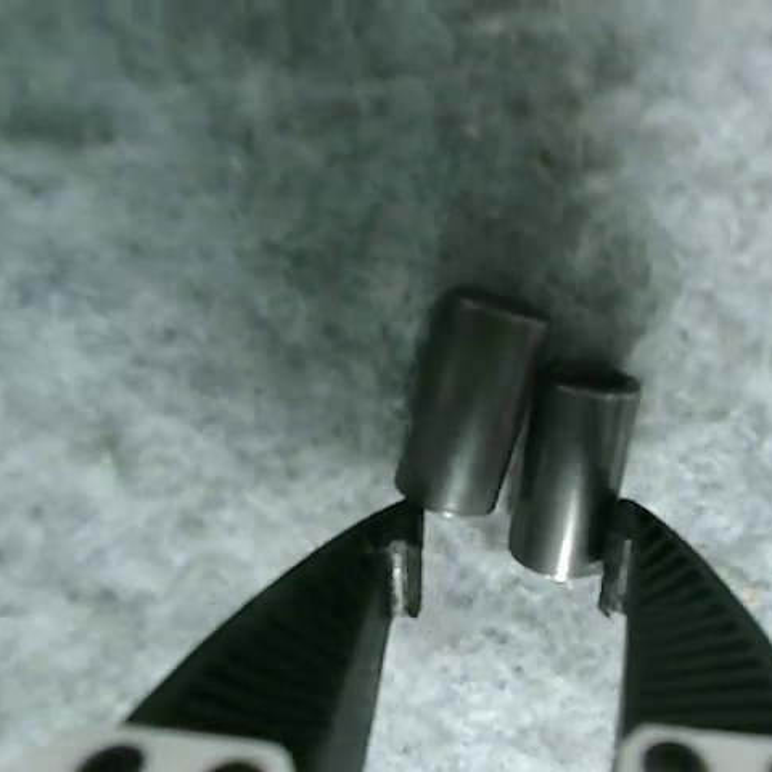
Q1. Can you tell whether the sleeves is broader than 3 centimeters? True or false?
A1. False.

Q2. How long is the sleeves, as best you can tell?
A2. 3.4 centimeters.

